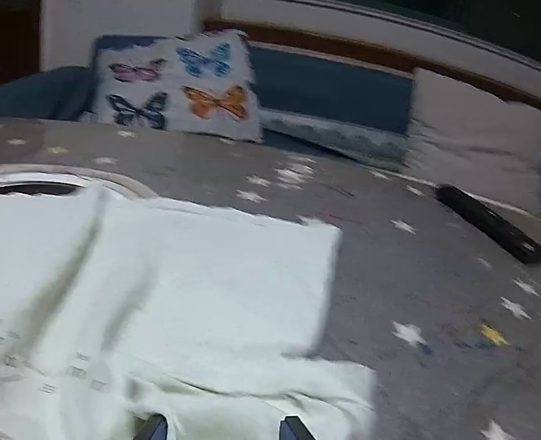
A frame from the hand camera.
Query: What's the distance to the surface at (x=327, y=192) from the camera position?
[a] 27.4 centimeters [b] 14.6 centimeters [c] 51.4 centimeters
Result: [c] 51.4 centimeters
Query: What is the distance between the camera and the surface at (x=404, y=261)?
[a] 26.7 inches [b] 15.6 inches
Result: [b] 15.6 inches
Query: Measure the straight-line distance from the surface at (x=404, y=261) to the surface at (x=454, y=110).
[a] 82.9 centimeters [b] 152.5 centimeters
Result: [b] 152.5 centimeters
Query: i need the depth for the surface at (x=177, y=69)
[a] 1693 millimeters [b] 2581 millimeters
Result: [a] 1693 millimeters
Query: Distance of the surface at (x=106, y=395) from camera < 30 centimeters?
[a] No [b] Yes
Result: [b] Yes
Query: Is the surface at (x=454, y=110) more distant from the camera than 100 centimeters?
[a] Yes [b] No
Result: [a] Yes
